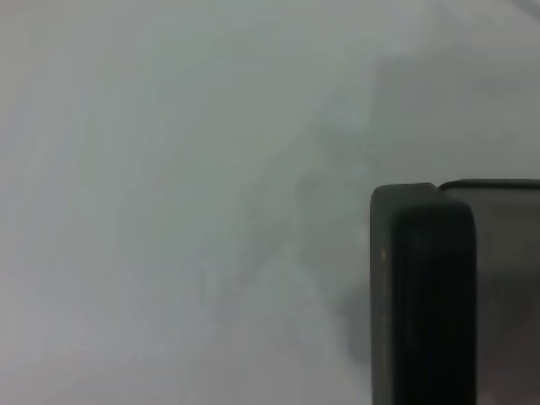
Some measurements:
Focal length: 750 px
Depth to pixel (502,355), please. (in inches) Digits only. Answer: 10.3
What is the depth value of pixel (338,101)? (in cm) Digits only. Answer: 27.2
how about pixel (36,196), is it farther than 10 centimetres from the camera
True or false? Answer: True.
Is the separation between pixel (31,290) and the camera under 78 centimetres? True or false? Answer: True.
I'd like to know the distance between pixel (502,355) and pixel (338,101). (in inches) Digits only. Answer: 4.0
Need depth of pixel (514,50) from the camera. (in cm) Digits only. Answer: 25.1
